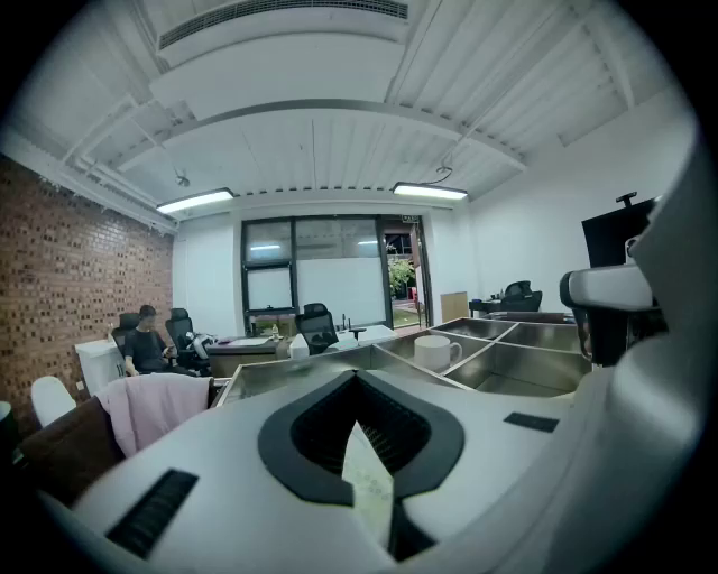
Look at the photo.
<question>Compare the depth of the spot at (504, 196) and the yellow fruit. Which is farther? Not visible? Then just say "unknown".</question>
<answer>unknown</answer>
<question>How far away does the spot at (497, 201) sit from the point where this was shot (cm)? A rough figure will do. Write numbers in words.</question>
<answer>two hundred eighty centimetres</answer>
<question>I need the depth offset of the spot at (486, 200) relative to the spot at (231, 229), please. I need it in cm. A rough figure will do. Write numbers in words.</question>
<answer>fifty-four centimetres</answer>
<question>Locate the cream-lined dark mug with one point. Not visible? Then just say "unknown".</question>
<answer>unknown</answer>
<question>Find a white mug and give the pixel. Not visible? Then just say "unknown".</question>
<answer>(434, 350)</answer>
